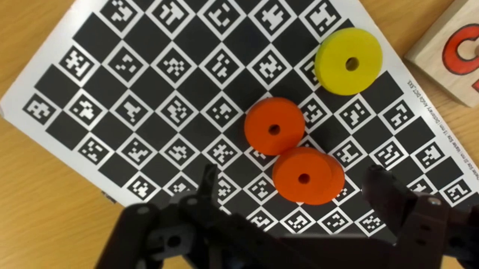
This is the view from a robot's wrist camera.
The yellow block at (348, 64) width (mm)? 36 millimetres wide.
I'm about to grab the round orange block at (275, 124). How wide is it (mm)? Around 37 millimetres, I'd say.
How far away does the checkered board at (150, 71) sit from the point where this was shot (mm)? 163 millimetres from the camera.
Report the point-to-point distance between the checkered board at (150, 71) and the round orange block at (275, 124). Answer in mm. Around 82 millimetres, point to point.
